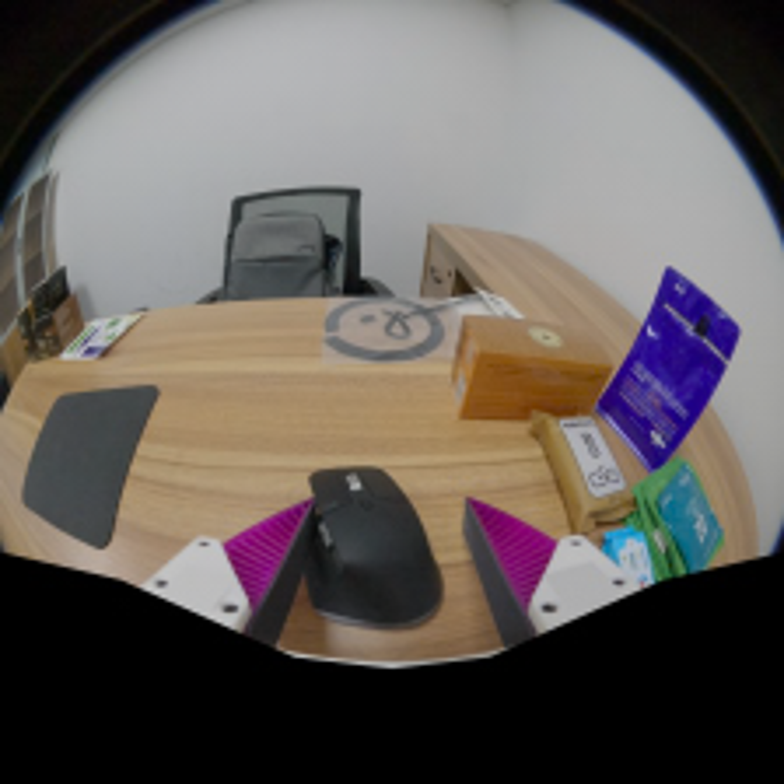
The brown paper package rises 3 cm from the tabletop.
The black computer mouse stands 5 cm high.
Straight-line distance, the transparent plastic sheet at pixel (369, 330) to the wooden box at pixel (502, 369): 20 cm.
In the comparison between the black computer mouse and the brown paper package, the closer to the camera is the black computer mouse.
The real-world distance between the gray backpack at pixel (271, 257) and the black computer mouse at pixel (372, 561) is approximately 81 cm.
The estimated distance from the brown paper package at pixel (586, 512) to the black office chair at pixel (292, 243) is 85 cm.
